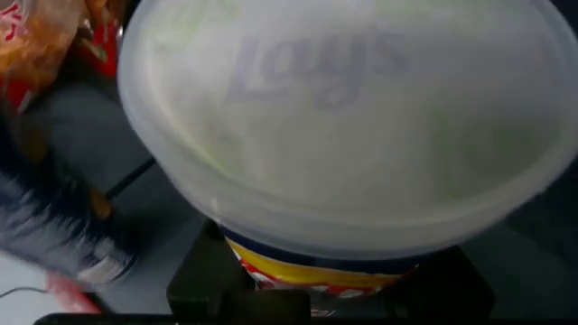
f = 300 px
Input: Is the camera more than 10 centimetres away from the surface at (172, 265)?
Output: yep
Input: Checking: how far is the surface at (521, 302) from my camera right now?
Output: roughly 28.1 centimetres
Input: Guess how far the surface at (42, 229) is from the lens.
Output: roughly 17.0 centimetres
